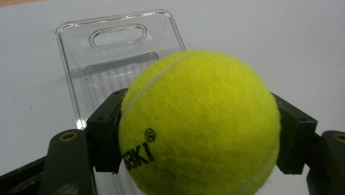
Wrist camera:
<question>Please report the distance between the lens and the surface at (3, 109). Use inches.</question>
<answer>7.4</answer>
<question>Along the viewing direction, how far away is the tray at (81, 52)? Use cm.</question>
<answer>18.7</answer>
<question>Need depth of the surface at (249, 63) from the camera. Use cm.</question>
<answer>26.5</answer>
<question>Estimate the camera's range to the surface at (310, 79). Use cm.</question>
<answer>28.0</answer>
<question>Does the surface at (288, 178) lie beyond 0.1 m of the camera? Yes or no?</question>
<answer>yes</answer>
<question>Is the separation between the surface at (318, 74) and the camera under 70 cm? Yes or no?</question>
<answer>yes</answer>
